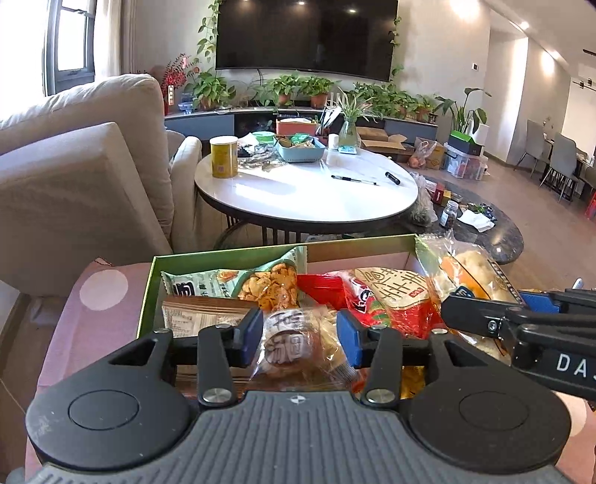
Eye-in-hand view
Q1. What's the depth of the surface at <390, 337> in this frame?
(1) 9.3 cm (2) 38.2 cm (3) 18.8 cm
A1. 1

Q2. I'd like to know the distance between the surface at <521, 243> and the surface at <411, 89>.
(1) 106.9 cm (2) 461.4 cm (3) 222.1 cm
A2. 3

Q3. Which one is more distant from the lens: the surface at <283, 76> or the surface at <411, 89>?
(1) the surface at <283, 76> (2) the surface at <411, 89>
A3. 2

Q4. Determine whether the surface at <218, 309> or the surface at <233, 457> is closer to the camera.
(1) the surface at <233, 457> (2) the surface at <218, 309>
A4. 1

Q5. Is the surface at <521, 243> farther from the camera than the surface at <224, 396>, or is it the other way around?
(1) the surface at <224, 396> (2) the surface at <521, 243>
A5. 2

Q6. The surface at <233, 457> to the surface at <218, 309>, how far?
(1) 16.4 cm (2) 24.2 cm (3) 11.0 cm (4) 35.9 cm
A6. 1

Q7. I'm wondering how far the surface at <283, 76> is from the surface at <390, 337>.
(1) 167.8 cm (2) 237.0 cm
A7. 2

